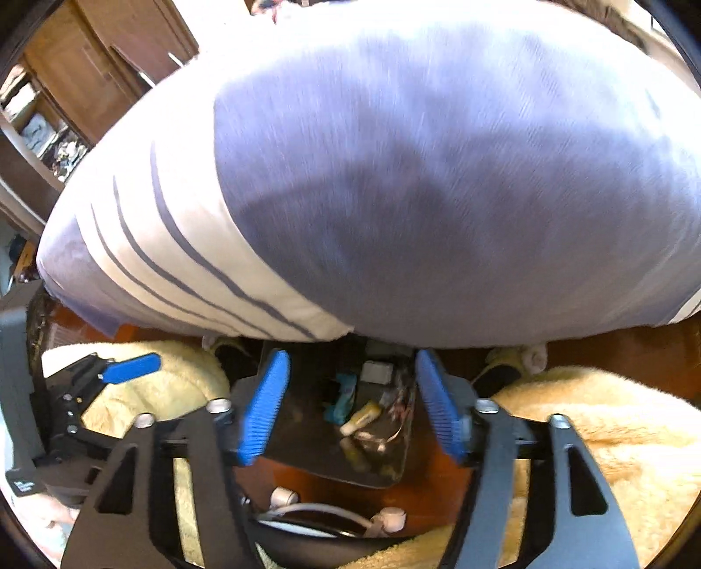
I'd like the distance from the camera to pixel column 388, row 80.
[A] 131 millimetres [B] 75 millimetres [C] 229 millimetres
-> [B]
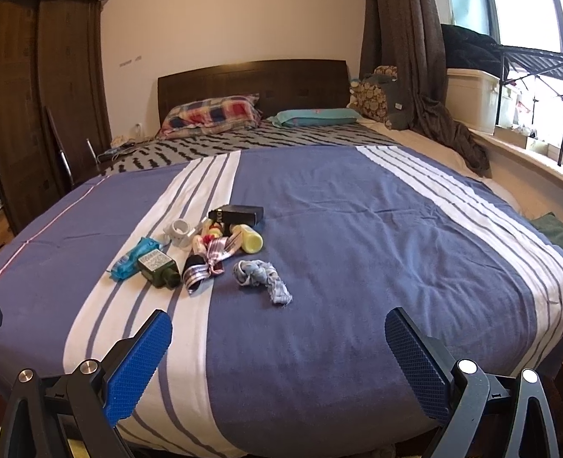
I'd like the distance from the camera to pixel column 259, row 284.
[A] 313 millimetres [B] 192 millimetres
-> [A]
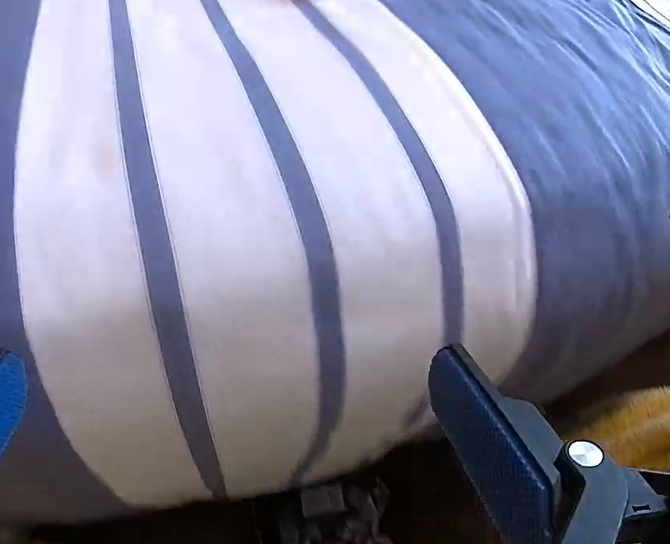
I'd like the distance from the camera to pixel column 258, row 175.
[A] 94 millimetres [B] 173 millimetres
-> [B]
